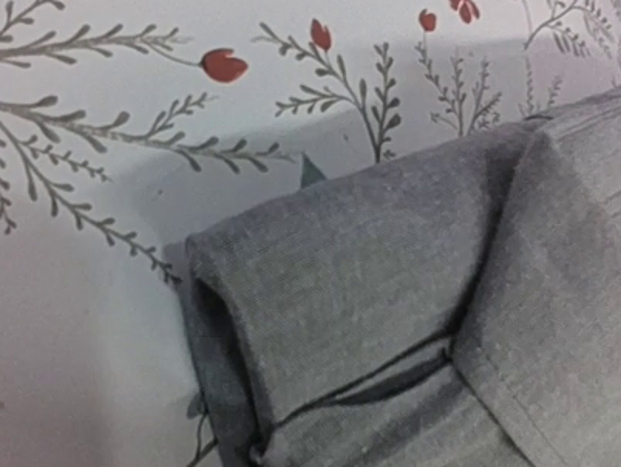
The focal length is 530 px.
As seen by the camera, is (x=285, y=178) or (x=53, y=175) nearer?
(x=53, y=175)

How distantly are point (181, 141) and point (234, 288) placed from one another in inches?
1.20

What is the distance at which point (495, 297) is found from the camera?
10.1cm

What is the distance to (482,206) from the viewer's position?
0.337ft

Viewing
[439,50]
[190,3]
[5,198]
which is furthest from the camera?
[439,50]

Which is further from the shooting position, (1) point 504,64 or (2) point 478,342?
(1) point 504,64

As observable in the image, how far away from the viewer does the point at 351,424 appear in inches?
3.51

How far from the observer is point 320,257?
0.284ft

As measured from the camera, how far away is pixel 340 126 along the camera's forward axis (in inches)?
4.59

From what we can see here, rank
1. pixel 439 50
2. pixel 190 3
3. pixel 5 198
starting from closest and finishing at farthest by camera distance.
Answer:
pixel 5 198 → pixel 190 3 → pixel 439 50

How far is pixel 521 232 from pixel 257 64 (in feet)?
0.212

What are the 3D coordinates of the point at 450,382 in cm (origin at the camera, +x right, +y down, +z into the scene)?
(2.8, 2.9, 9.8)

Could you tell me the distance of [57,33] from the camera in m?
0.082

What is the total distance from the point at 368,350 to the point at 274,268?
0.023m

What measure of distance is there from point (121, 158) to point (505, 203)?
0.248ft

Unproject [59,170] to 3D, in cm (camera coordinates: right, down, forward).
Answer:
(-4.2, -1.1, 8.1)

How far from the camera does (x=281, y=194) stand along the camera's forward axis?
10.6cm

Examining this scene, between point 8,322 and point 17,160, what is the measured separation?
1.05 inches

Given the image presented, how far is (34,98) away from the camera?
7.9 centimetres

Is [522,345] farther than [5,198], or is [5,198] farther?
[522,345]

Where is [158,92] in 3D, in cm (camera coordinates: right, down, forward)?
(-2.8, -2.6, 9.2)

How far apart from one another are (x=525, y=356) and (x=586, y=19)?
18.8 centimetres

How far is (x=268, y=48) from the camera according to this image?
10.7 cm
